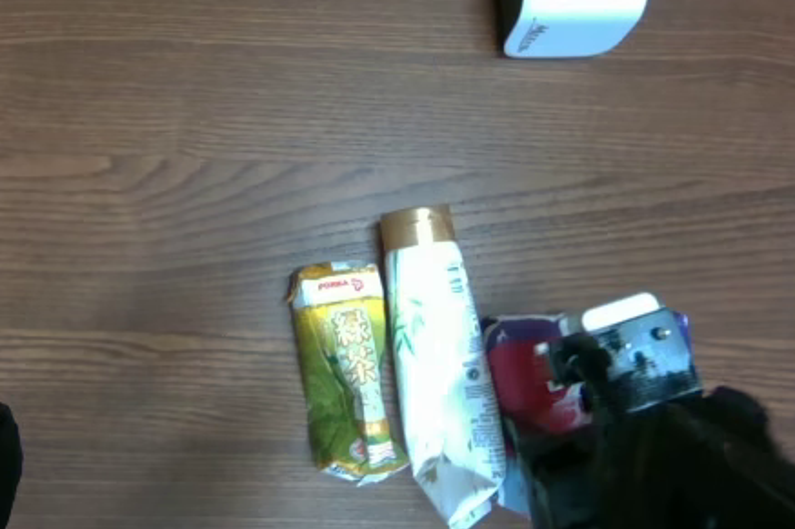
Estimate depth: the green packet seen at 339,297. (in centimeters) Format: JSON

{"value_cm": 37.2}

